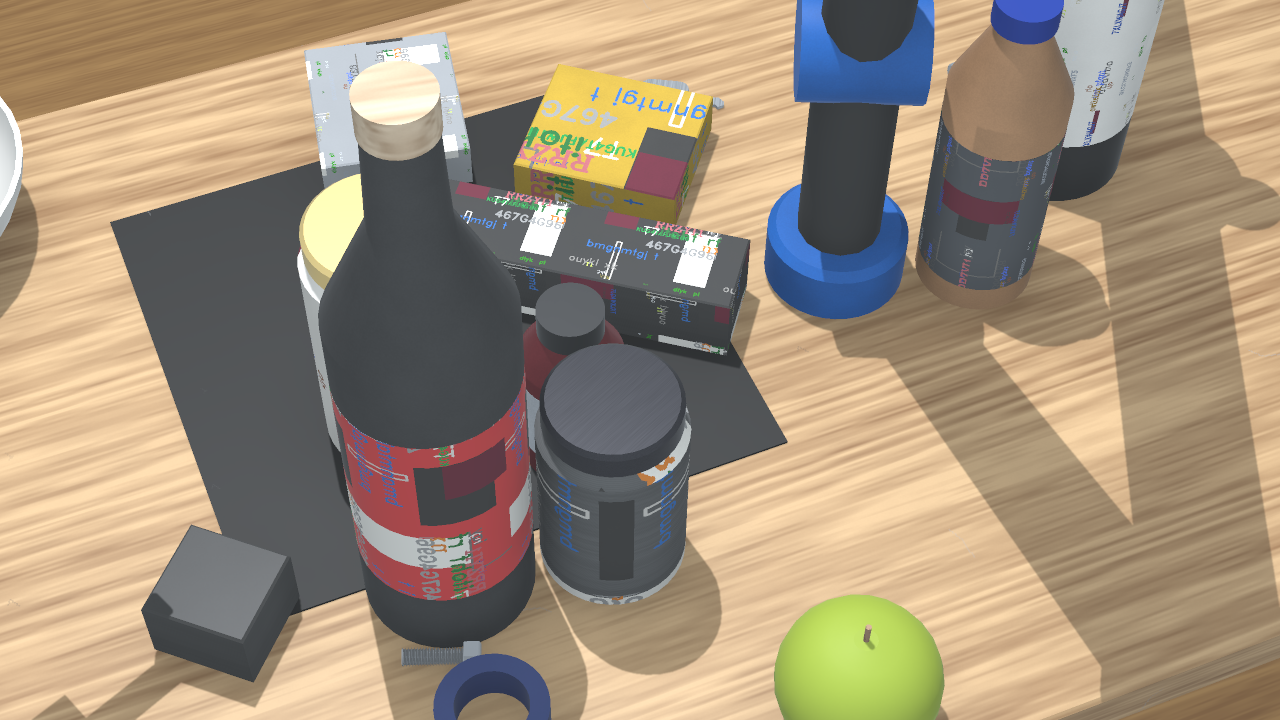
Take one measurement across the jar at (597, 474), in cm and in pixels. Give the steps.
True size ≈ 6.3 cm
Endpoints: (536, 474), (688, 474)
Size in the image = 688 - 536 = 152 px
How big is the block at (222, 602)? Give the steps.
True size ≈ 5.7 cm
Endpoints: (158, 581), (284, 623)
Size in the image = √((284 - 158)² + (623 - 581)²) = 133 px
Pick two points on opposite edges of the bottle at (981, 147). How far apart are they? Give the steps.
True size ≈ 5.6 cm
Endpoints: (936, 139), (1058, 162)
Size in the image = √((1058 - 936)² + (162 - 139)²) = 124 px
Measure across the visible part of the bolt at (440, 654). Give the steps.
True size ≈ 3.5 cm
Endpoints: (401, 659), (481, 650)
Size in the image = √((481 - 401)² + (659 - 650)²) = 81 px
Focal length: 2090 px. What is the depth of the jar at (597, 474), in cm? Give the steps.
Distance = focal length · true size / size in the image = 2090 · 6.3 / 152 = 86.6 cm
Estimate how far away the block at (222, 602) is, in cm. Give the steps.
Distance = focal length · true size / size in the image = 2090 · 5.7 / 133 = 89.6 cm
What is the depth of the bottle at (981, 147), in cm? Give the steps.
Distance = focal length · true size / size in the image = 2090 · 5.6 / 124 = 94.4 cm
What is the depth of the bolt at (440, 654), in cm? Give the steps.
Distance = focal length · true size / size in the image = 2090 · 3.5 / 81 = 90.3 cm
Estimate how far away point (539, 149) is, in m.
1.051
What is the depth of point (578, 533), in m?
0.873
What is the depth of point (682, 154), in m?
1.050
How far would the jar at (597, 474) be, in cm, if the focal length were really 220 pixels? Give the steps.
Distance = focal length · true size / size in the image = 220 · 6.3 / 152 = 9.1 cm
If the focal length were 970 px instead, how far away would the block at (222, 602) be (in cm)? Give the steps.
Distance = focal length · true size / size in the image = 970 · 5.7 / 133 = 41.6 cm
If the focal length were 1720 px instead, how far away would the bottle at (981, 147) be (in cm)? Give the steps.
Distance = focal length · true size / size in the image = 1720 · 5.6 / 124 = 77.7 cm
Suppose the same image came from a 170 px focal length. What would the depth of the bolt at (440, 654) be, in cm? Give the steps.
Distance = focal length · true size / size in the image = 170 · 3.5 / 81 = 7.3 cm
